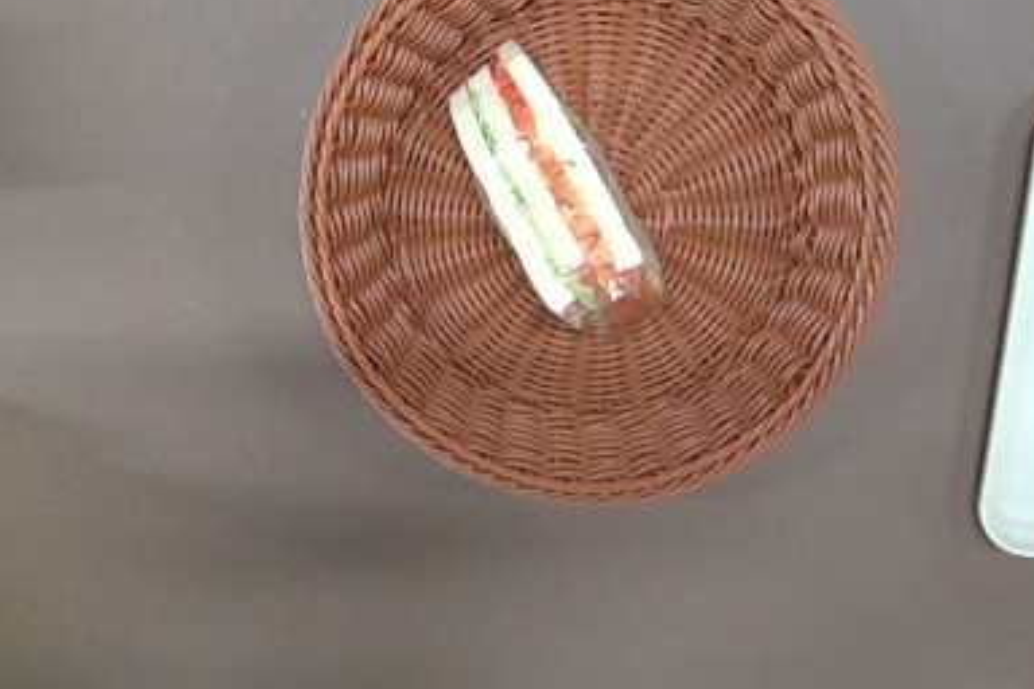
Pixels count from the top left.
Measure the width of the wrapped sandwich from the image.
5.4 centimeters
